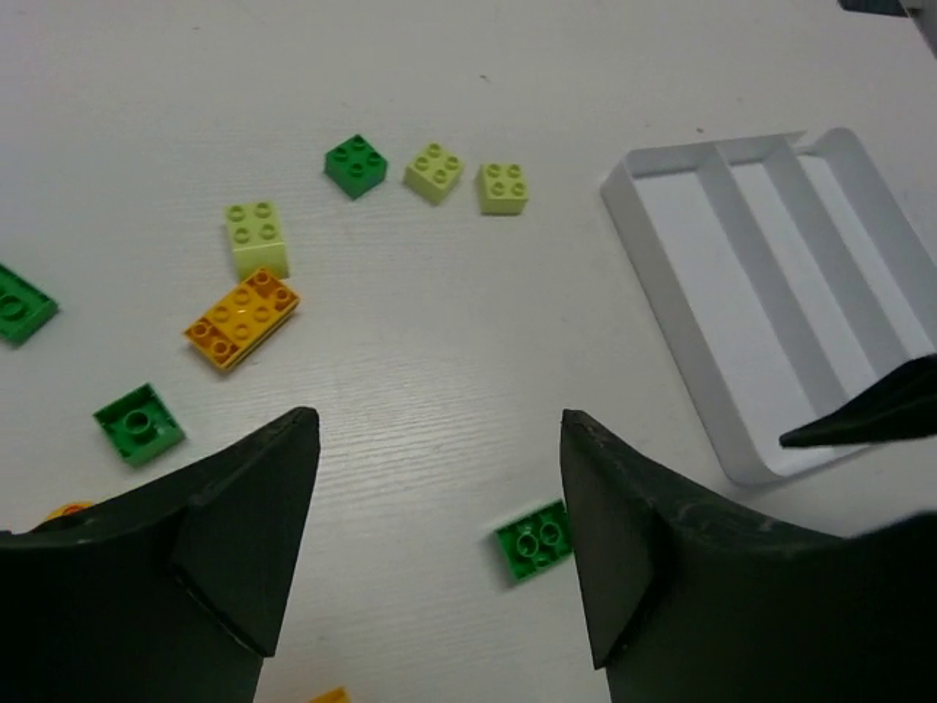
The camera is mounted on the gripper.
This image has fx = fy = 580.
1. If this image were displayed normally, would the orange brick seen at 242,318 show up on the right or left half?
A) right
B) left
B)
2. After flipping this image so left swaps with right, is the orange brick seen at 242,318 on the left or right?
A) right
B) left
A)
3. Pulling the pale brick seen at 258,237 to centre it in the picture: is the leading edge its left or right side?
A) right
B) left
A)
